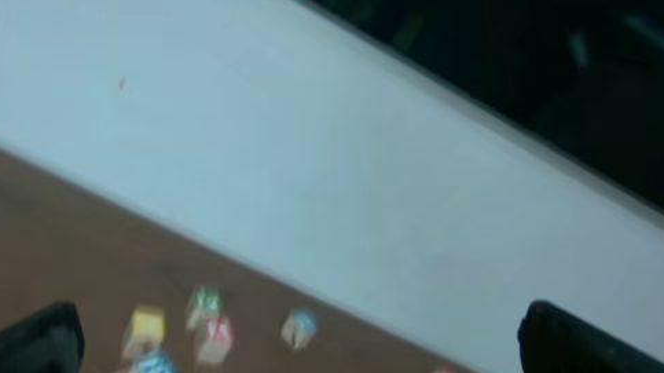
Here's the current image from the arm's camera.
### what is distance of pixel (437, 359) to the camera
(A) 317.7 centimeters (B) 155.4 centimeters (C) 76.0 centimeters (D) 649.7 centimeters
C

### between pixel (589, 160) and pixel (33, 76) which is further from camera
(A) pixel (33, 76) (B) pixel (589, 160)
B

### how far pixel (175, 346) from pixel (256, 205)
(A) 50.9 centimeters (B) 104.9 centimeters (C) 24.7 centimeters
C

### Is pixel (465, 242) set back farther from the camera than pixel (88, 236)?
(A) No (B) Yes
B

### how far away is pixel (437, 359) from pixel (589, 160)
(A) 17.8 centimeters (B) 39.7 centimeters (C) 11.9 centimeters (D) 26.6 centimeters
B

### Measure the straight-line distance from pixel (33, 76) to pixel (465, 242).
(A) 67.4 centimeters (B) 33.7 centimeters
A

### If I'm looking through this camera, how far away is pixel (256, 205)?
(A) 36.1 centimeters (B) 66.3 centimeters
B

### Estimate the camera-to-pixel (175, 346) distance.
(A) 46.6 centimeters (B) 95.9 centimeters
A

